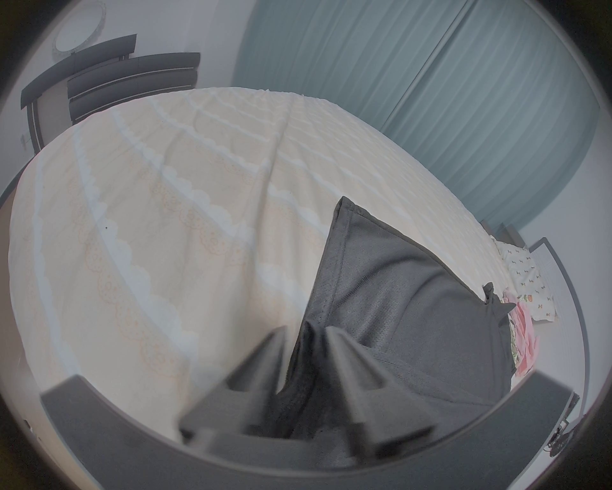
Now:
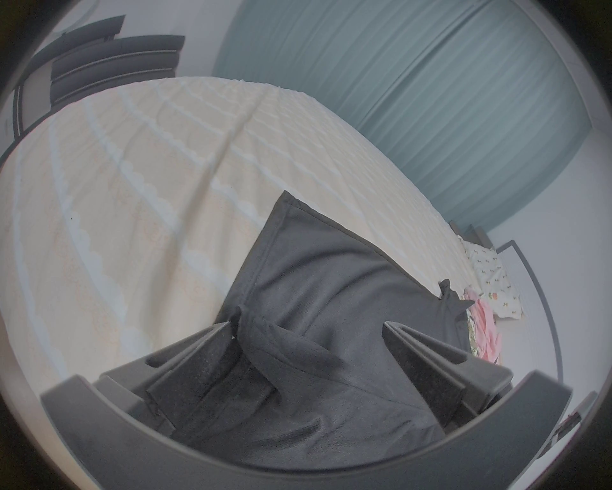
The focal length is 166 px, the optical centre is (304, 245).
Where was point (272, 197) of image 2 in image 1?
[330, 203]
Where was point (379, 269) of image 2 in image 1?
[436, 275]
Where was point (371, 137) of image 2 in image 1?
[396, 138]
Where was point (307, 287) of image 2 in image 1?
[381, 298]
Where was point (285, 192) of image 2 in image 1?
[344, 198]
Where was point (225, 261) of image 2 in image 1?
[298, 274]
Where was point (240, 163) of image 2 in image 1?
[291, 169]
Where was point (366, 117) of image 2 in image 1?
[388, 119]
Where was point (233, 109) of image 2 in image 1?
[268, 117]
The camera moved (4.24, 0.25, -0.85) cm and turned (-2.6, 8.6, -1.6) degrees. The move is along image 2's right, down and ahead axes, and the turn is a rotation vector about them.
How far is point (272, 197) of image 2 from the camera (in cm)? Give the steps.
Match in image 1: (330, 203)
Lens distortion: small
With the camera's turn undone = (330, 203) rotated by (2.6, -8.6, 1.6) degrees = (306, 196)
Shift in x = 306 - 272 = 34 px
Pixels from centre = 306 - 304 = 2 px
Depth = (focal length · move right - pixels from centre · move ahead) / shift = (166 · 4.24 - 2 · (-0.85)) / 34 = (703.84 - (-1.7)) / 34 = 705.54 / 34 = 20.8 cm
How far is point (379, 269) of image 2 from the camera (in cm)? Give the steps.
Match in image 1: (436, 275)
Lens distortion: too large to triangulate
Estimated depth ≈ 22.6 cm
